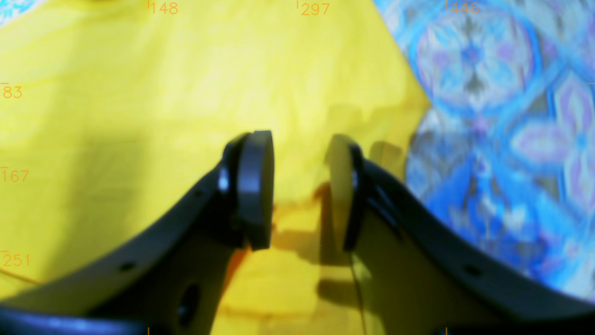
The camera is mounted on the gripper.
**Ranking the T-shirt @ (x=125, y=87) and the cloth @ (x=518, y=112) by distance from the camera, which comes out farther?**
The T-shirt

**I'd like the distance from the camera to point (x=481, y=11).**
Roughly 20.6 centimeters

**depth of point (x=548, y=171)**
Roughly 18.0 centimeters

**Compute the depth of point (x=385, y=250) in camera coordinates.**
Roughly 7.8 centimeters

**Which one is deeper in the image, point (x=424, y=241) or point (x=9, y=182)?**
Point (x=9, y=182)

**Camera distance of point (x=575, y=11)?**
Roughly 19.3 centimeters

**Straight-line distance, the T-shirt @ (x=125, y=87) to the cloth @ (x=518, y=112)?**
Roughly 32.0 centimeters

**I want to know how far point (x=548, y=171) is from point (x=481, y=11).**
Roughly 12.6 centimeters

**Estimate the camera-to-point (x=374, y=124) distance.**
Roughly 20.6 centimeters

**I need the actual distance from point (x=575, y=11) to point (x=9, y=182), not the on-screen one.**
Roughly 49.5 centimeters

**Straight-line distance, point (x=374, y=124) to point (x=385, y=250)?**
Roughly 14.3 centimeters

